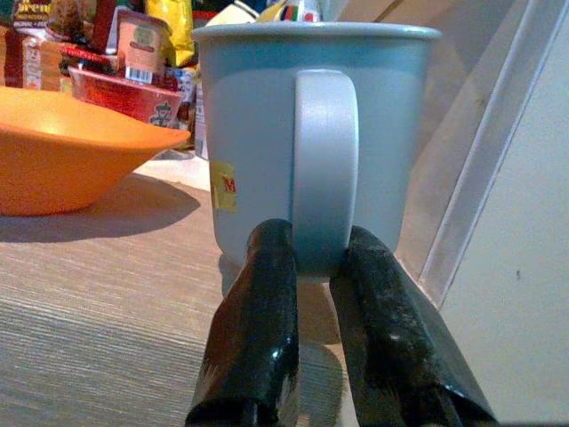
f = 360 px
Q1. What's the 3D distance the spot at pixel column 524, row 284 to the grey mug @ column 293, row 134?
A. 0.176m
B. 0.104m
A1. B

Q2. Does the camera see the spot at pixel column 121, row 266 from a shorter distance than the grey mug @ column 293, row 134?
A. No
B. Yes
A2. A

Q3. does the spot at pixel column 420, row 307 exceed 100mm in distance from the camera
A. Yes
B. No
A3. B

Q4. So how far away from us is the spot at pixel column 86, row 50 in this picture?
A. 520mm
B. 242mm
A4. A

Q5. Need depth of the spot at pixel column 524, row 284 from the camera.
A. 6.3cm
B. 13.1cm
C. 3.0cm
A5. B

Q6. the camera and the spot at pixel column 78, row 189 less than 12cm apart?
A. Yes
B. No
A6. B

